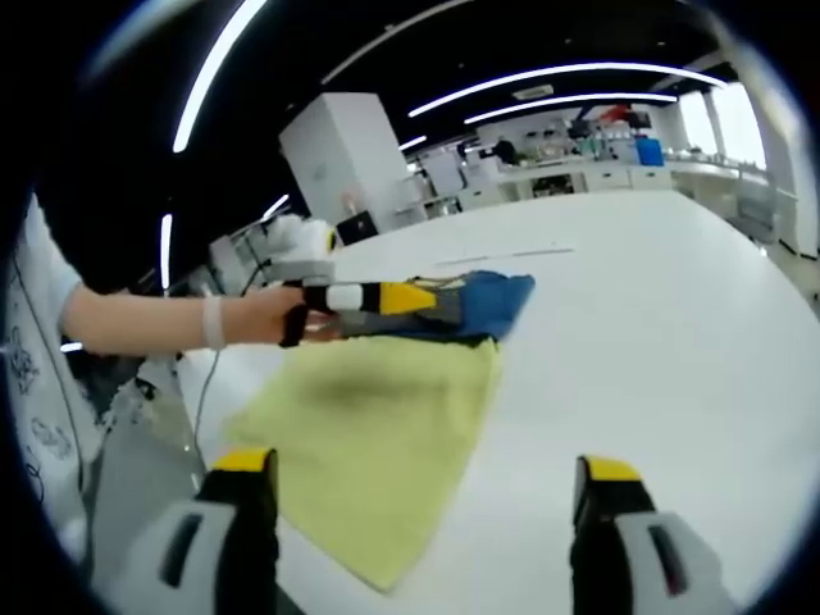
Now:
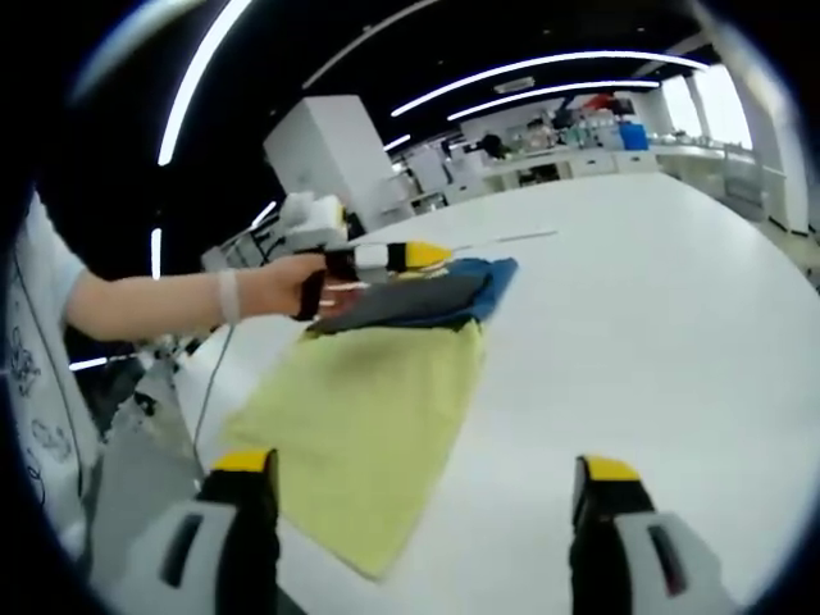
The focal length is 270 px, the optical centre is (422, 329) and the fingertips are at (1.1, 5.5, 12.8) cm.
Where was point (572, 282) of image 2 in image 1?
[588, 304]
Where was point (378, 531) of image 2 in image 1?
[388, 543]
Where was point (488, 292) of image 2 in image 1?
[505, 309]
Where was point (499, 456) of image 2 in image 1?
[512, 475]
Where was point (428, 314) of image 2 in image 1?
[440, 330]
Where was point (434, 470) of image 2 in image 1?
[448, 486]
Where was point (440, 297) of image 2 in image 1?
[455, 311]
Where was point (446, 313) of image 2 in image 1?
[459, 329]
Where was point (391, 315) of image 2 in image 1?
[400, 329]
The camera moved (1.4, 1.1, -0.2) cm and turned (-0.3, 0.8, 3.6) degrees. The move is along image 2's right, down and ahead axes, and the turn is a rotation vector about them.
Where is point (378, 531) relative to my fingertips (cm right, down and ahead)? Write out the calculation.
In image 1: (388, 543)
Lens distortion: too large to triangulate
Depth ≈ 14.2 cm
Right of the camera ≈ -2.9 cm
Down from the camera ≈ 13.5 cm
From the fingertips = (right, down, depth) - fingertips = (-2.9, 13.5, 14.2) - (1.1, 5.5, 12.8) = (-4.0, 8.0, 1.4) cm
Would closing now pinch that exact spot? no
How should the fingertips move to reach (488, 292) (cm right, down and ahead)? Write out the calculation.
In image 1: (505, 309)
Lens distortion: too large to triangulate
Depth ≈ 32.0 cm
Right of the camera ≈ 8.1 cm
Down from the camera ≈ -4.5 cm
From the fingertips = (right, down, depth) - fingertips = (8.1, -4.5, 32.0) - (1.1, 5.5, 12.8) = (7.0, -10.0, 19.2) cm
Would closing now pinch that exact spot? no
